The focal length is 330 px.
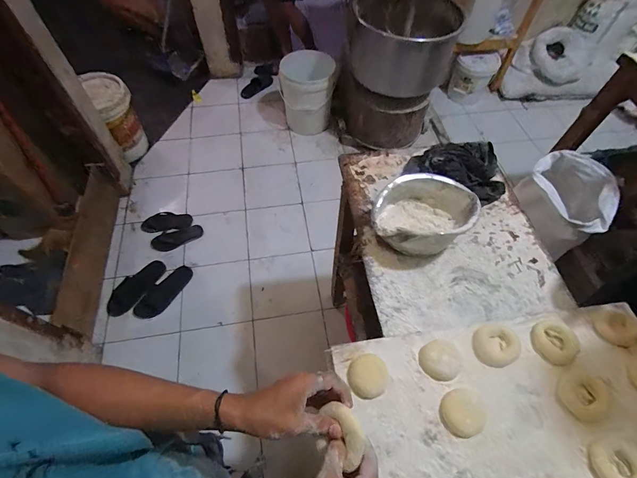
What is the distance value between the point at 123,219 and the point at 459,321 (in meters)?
1.563

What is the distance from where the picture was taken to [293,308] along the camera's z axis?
140.3 centimetres

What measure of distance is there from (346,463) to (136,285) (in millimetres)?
1355

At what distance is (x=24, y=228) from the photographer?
146.4cm

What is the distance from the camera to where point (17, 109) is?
4.068 feet

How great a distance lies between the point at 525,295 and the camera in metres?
0.647

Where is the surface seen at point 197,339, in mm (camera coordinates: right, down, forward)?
(-493, 409, 1343)

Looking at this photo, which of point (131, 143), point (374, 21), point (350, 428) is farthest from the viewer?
point (131, 143)

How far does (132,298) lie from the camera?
140.3cm

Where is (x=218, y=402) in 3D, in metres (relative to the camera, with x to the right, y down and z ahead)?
(-0.111, 0.180, 0.363)

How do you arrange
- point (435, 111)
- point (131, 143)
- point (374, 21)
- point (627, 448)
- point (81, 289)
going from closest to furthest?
point (627, 448) < point (81, 289) < point (374, 21) < point (131, 143) < point (435, 111)

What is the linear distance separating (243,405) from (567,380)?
0.521m

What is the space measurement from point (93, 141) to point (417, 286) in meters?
1.512

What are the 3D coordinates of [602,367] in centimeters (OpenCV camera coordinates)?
(47.2, 21.3, 54.7)

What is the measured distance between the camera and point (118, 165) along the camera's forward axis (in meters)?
1.622

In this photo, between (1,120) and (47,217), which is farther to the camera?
(47,217)

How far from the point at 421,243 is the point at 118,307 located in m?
1.300

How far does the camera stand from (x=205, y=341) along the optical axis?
1342 mm

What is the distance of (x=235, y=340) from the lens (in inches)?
53.39

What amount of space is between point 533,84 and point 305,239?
79.08 inches

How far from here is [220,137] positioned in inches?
75.75

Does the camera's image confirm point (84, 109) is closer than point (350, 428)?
No
